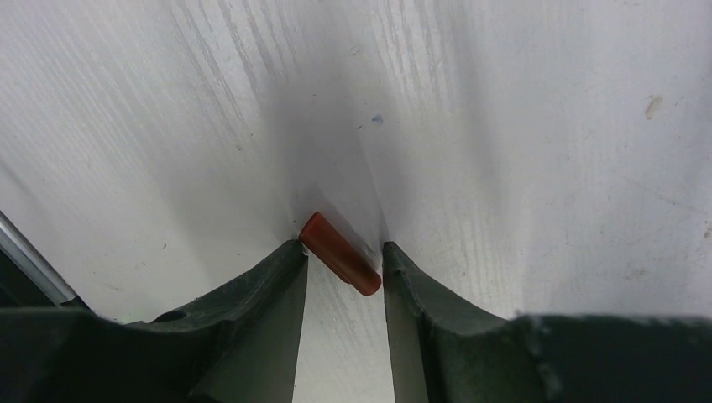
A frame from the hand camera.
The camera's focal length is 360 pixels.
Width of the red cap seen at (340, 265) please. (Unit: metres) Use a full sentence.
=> The width across the red cap seen at (340, 265) works out to 0.013 metres.
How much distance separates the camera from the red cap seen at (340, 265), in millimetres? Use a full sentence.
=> The camera is separated from the red cap seen at (340, 265) by 147 millimetres.
